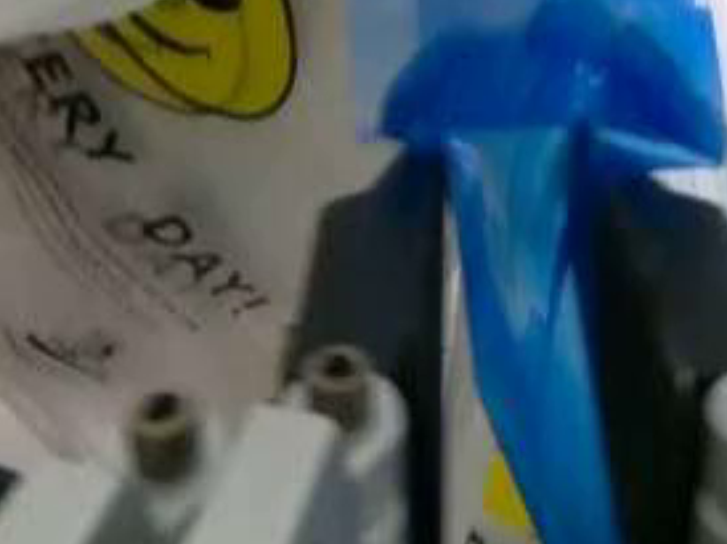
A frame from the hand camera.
**Question:** Estimate how far from the lens point <149, 348> is. Report lengths in inches.
**Answer:** Relative to the camera, point <149, 348> sits at a depth of 13.4 inches.

**Question:** quick q: point <677, 314> under 8 inches from the cam? Return a boolean.
**Answer:** true

**Question:** Which object lies further away from the lens, point <229, 354> or point <96, 102>?
**Answer:** Of point <229, 354> and point <96, 102>, the one farther from the camera is point <229, 354>.

**Question:** depth from camera for point <306, 46>
Report lengths in inches.
**Answer:** Relative to the camera, point <306, 46> sits at a depth of 10.3 inches.

**Question:** Give me the range from the camera to point <112, 115>. Report lengths in inches.
**Answer:** Point <112, 115> sits 10.8 inches from the camera.

**Question:** Compute the norm of the vector from point <229, 354> to point <112, 115>. Report lengths in inches.
**Answer:** The real-world distance between point <229, 354> and point <112, 115> is approximately 3.7 inches.

**Question:** I want to know how far point <173, 335> is from the camera. Report lengths in inches.
**Answer:** Looking through the camera, point <173, 335> is about 13.2 inches away.

